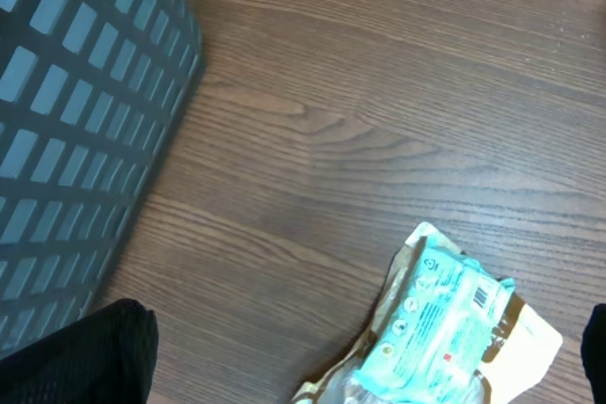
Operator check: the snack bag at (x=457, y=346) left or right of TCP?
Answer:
Right.
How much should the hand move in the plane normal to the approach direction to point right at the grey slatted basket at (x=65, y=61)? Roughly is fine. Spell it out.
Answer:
One hundred fifty-seven millimetres to the left, twenty-two millimetres up.
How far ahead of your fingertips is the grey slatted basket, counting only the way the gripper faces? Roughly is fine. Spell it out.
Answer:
One hundred sixty-three millimetres.
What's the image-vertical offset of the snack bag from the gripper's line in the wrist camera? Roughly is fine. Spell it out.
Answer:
One hundred ninety-four millimetres down.
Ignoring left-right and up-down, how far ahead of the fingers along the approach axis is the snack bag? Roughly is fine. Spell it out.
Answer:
One hundred seventy-one millimetres.
